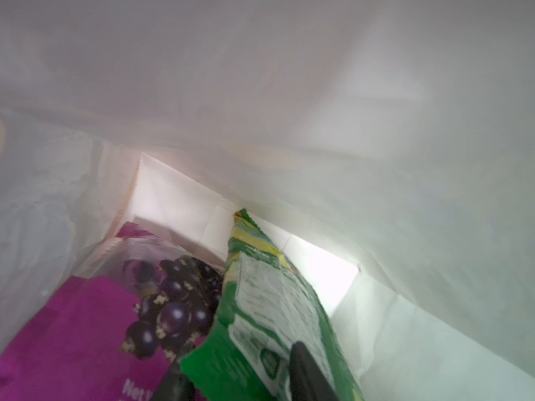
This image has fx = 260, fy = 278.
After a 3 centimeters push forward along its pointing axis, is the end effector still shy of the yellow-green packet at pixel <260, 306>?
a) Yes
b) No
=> b)
